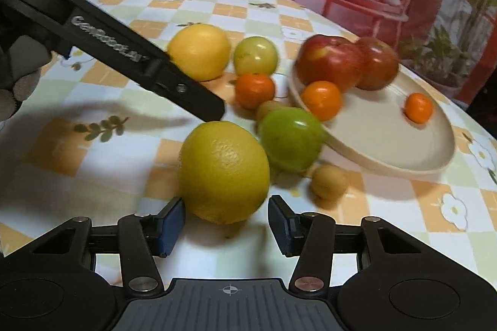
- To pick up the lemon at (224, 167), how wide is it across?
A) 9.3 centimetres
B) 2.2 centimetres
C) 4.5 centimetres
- C) 4.5 centimetres
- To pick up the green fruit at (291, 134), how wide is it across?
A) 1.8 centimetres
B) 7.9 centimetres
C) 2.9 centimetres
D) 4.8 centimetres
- D) 4.8 centimetres
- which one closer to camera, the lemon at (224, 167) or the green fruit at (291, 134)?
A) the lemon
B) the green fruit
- A) the lemon
